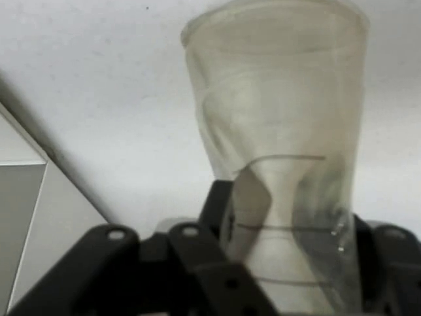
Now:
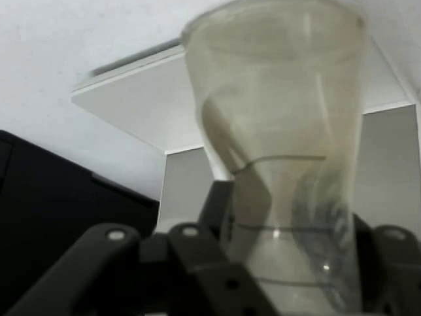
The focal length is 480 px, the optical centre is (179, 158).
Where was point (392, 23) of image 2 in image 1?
[27, 105]
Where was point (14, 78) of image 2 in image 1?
out of view
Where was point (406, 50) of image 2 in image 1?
[44, 125]
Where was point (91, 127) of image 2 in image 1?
out of view
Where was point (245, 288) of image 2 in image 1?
on the gripper
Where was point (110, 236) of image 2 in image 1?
on the gripper
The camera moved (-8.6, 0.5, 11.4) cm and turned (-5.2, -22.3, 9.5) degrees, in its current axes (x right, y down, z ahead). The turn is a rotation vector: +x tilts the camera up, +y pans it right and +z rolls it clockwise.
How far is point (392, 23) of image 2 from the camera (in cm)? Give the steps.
Match in image 1: (27, 105)
Lens distortion: small
Without the rotation = (27, 105) rotated by (5.2, 22.3, -9.5) degrees = (207, 73)
Shift in x = 207 − 392 = -185 px
Pixels from centre = 207 − 179 = 28 px
Depth = (focal length × move right − pixels from centre × move ahead) / shift = (480 × (-8.6) − 28 × 11.4) / (-185) = (-4128 − 319.2) / (-185) = -4447.2 / (-185) = 24.0 cm
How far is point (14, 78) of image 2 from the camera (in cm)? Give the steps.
Match in image 1: out of view, so can't triangulate
Depth by eye ≈ 33.5 cm
